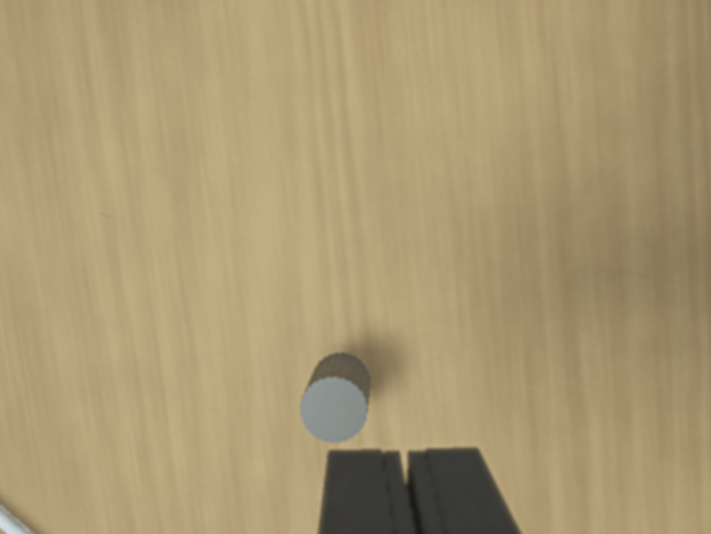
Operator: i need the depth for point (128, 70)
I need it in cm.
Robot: 19.2
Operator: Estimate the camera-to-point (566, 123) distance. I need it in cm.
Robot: 18.8
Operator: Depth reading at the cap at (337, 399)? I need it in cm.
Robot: 17.1
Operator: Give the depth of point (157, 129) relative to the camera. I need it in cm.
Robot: 19.3
